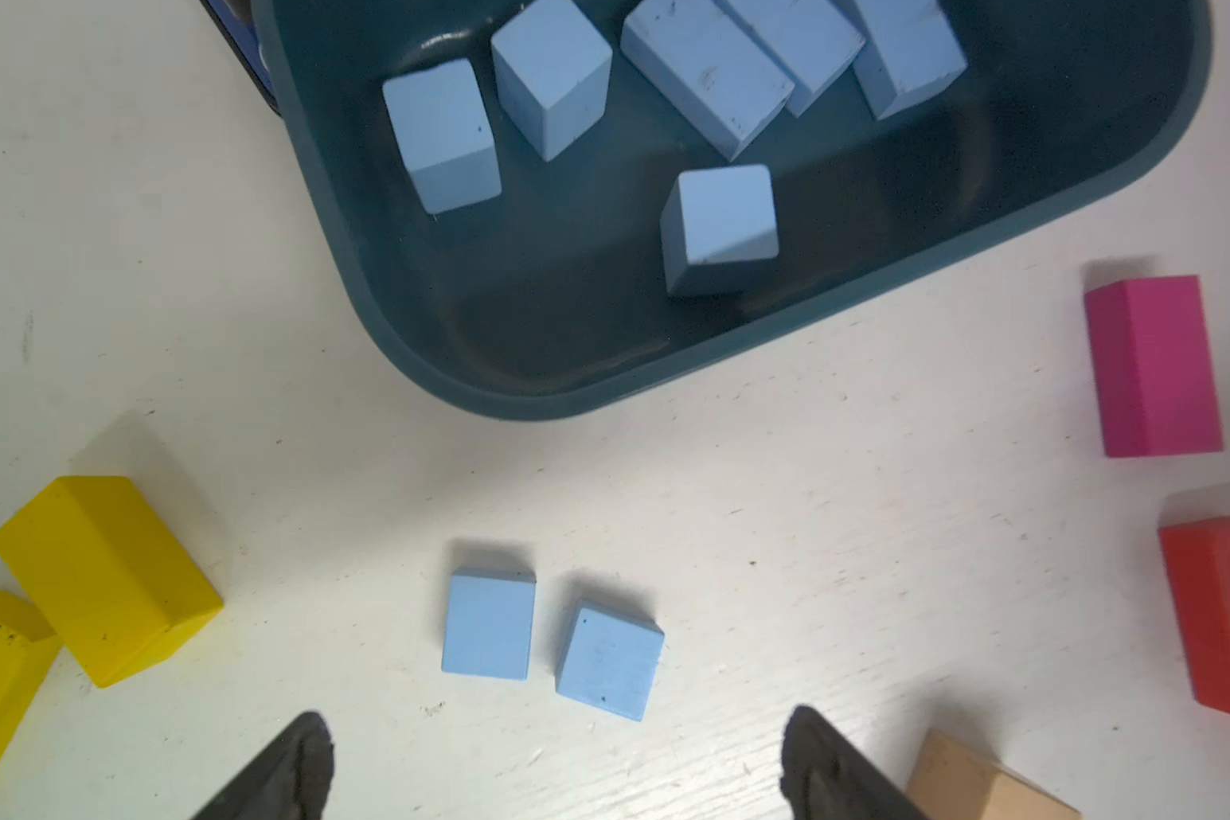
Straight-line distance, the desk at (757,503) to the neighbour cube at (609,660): 7.5 cm.
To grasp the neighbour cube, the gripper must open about 3.1 cm.
